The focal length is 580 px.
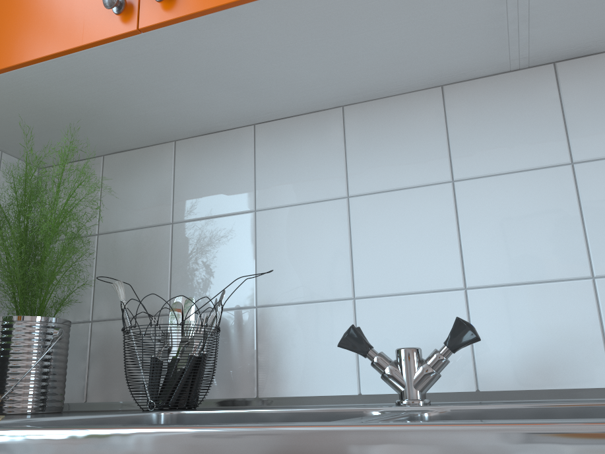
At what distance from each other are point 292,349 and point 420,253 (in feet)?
0.91

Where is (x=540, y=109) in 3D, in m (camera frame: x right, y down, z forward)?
(0.40, -0.20, 0.99)

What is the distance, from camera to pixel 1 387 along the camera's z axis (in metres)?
0.97

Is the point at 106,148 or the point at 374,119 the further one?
the point at 106,148

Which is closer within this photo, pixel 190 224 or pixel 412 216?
pixel 412 216

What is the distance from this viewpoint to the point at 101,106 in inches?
42.9

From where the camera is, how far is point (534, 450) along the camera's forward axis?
0.28m

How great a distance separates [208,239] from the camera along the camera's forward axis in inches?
45.3

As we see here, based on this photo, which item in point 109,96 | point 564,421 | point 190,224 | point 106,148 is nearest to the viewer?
point 564,421

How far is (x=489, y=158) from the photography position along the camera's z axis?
100 cm

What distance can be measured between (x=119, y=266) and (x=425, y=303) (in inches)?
24.9

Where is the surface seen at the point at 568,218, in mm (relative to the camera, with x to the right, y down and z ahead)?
(418, -13, 932)

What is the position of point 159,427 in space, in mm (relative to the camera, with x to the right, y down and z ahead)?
(-85, 119, 348)

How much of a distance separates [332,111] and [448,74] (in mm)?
225

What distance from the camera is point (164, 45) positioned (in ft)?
2.98

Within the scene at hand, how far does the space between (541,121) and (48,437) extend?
34.9 inches

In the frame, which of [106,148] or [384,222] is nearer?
[384,222]

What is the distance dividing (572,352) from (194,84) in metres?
0.75

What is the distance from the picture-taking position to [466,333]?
2.68 ft

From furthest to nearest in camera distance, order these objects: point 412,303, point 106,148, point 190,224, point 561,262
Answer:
point 106,148
point 190,224
point 412,303
point 561,262

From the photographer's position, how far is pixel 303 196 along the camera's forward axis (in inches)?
43.4

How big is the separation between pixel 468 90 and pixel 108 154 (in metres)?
0.78

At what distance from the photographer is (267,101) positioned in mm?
1098
